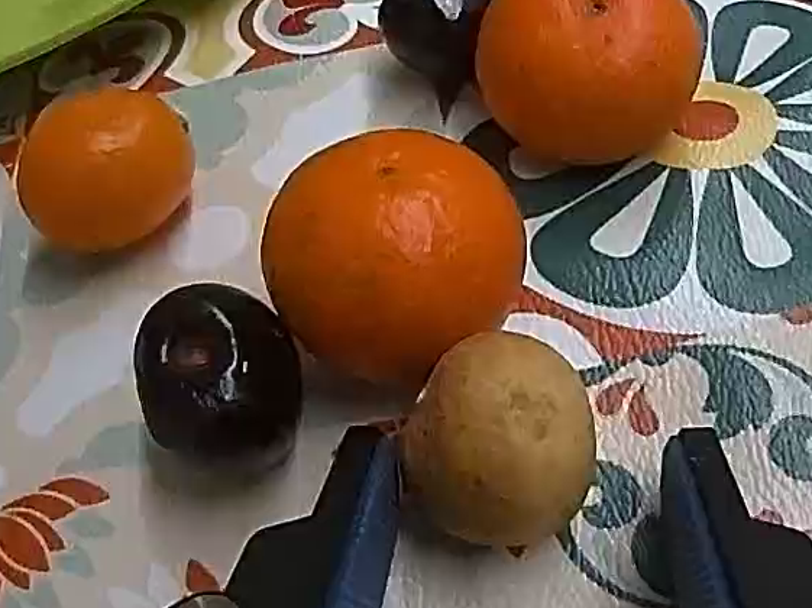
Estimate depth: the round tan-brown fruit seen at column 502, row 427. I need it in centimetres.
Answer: The camera is 11 cm from the round tan-brown fruit seen at column 502, row 427.
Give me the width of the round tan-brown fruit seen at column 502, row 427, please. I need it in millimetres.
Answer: roughly 24 mm
